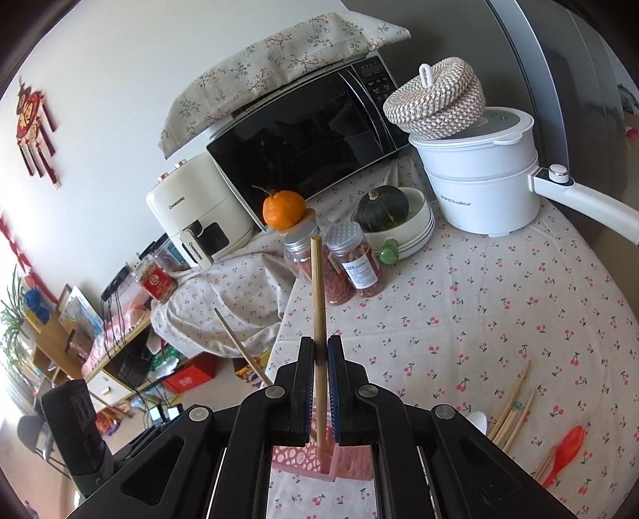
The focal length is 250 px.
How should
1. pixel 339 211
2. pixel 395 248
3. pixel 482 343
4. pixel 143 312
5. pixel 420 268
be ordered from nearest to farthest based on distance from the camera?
pixel 482 343
pixel 395 248
pixel 420 268
pixel 339 211
pixel 143 312

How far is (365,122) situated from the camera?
49.7 cm

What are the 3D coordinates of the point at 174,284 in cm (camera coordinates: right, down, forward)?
(-45.9, 6.9, 68.4)

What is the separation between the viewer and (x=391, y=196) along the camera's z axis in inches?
16.20

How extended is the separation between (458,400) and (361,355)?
15.1 centimetres

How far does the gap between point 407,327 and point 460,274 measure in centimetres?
11.9

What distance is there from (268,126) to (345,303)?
393 mm

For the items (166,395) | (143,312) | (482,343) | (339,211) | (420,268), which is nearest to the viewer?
(482,343)

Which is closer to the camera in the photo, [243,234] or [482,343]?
[482,343]

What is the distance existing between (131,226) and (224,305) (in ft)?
1.936

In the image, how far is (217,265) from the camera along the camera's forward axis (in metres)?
0.626

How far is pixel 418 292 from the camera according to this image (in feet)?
1.168

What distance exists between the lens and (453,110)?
0.252 metres

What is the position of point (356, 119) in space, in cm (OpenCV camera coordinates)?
(8.2, -31.8, 49.0)

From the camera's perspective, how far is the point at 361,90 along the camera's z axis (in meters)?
0.448

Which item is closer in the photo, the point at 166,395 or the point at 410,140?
the point at 410,140

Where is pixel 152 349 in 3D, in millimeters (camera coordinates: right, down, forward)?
(-677, 347, 781)

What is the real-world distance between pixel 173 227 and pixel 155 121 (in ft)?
1.496

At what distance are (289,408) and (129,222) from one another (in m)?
1.056

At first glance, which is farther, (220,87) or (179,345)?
(179,345)

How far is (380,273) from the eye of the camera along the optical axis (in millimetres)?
393

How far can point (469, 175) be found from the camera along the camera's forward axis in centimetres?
29.5

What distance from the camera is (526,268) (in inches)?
10.52
